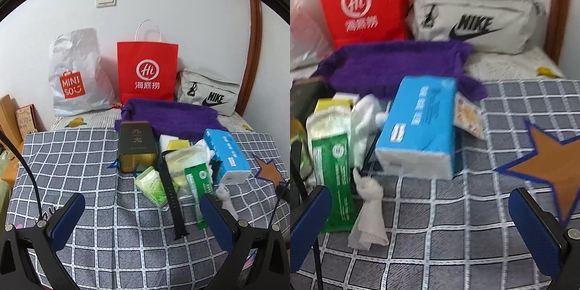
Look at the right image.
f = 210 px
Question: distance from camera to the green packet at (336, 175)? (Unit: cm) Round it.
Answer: 24 centimeters or so.

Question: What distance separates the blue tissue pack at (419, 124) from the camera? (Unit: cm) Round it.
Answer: 25 centimeters.

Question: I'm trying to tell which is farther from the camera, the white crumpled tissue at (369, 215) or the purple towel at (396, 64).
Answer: Probably the purple towel.

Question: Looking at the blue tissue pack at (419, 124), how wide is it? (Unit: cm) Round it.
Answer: Best guess: 9 centimeters.

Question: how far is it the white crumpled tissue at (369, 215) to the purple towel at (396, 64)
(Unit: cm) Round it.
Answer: Straight line: 37 centimeters.

